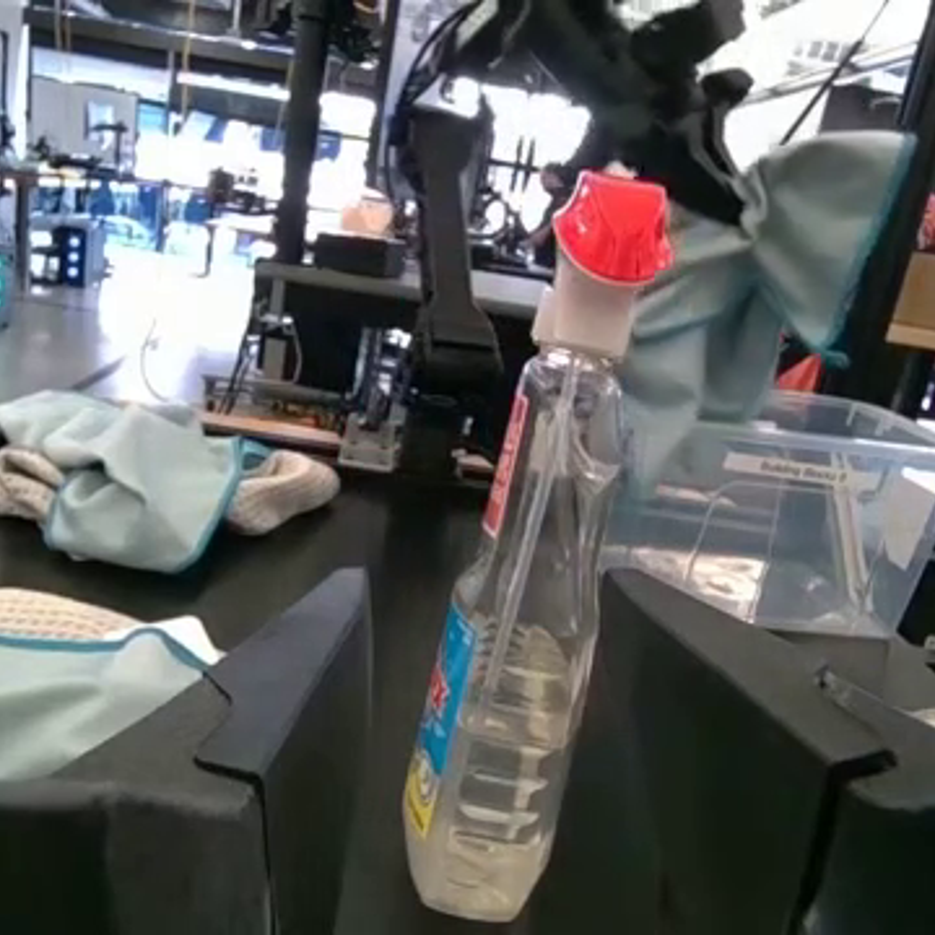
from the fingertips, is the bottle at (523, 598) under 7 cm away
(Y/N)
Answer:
N
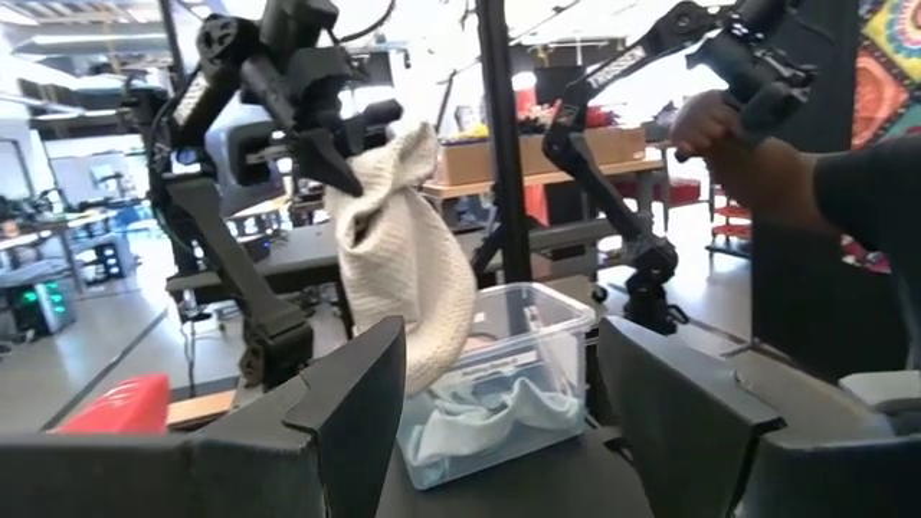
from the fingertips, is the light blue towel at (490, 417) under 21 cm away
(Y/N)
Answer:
N
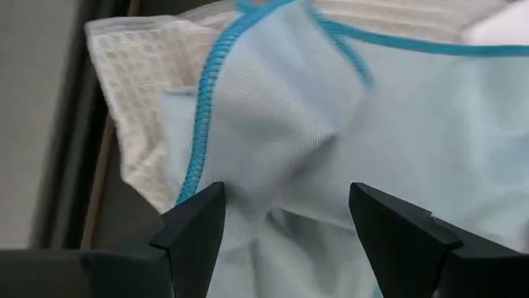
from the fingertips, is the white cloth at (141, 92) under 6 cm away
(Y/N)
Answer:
N
